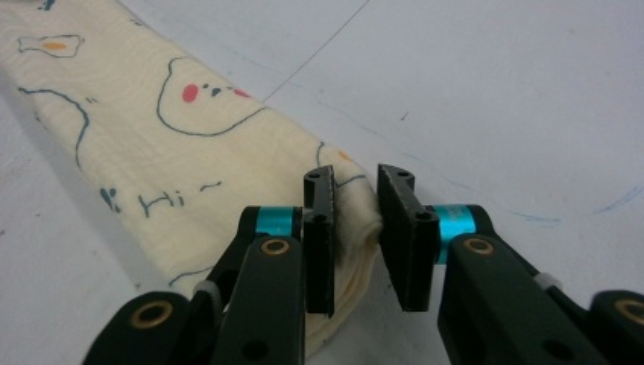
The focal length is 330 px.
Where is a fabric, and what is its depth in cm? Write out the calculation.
Pixel: (186, 152)
Endpoints: (127, 229), (225, 80)
Size in the image = sqrt((225 - 127)**2 + (229 - 80)**2) = 178 px
Physical size ~ 6.4 cm
Depth = focal length * physical size / size in the image = 330 * 6.4 / 178 = 11.9 cm
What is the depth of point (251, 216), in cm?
8.0
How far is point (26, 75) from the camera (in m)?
0.146
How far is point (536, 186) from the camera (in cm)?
10.7
